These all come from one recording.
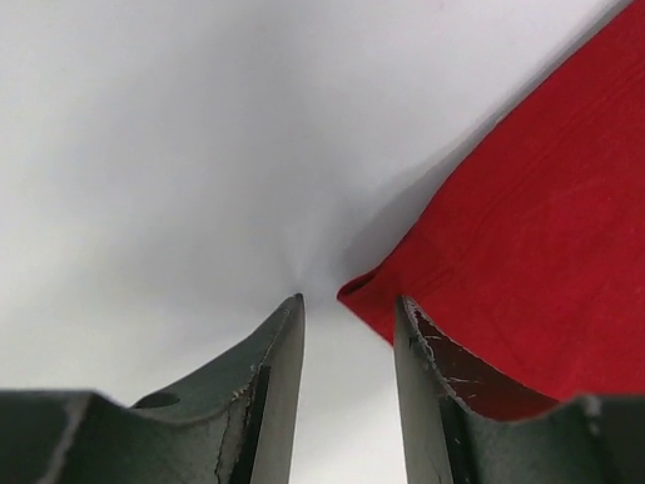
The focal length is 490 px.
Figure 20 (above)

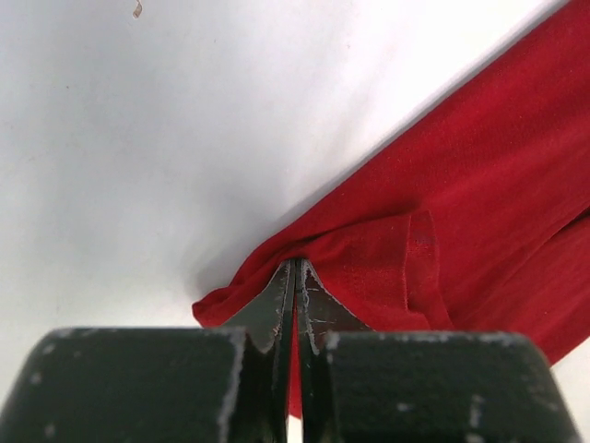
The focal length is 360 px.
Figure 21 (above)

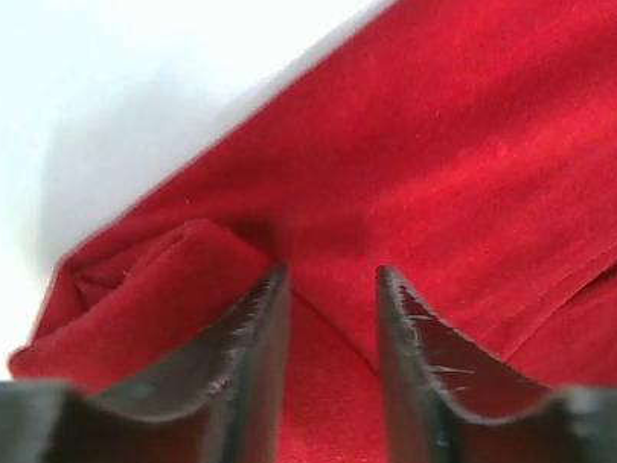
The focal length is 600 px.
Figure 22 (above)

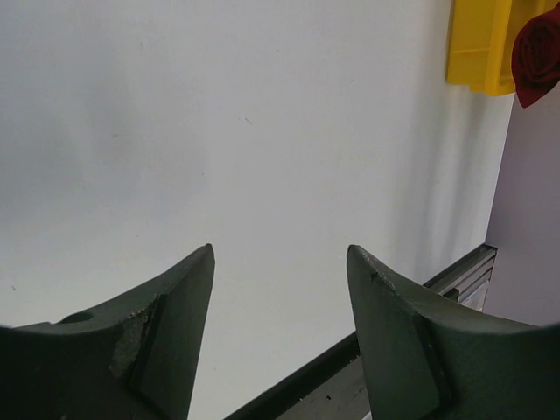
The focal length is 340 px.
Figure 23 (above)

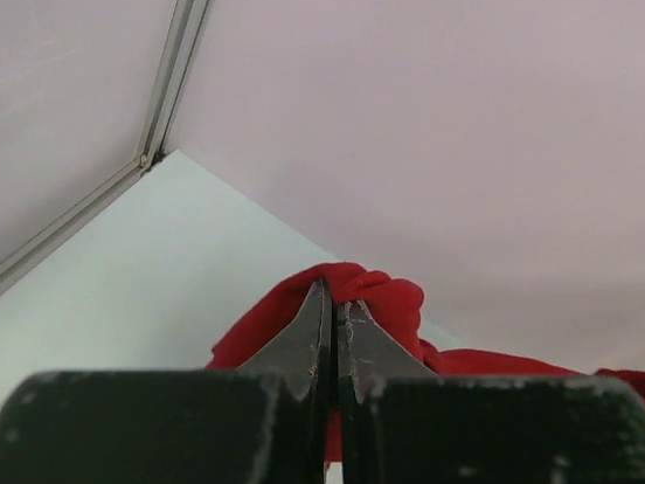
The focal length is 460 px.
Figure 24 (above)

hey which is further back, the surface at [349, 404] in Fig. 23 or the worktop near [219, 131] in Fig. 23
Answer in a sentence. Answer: The surface at [349, 404] in Fig. 23 is the farther one.
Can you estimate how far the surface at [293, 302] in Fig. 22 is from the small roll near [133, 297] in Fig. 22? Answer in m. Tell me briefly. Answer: Straight line: 0.041 metres.
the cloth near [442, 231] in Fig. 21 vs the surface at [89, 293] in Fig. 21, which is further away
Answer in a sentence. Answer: The cloth near [442, 231] in Fig. 21 lies farther out.
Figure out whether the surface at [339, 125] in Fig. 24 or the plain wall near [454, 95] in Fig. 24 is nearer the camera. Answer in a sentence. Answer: The nearer one is the plain wall near [454, 95] in Fig. 24.
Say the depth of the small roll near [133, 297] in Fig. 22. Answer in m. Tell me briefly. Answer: About 0.134 metres from the camera.
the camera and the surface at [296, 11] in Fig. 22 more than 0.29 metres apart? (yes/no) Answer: No
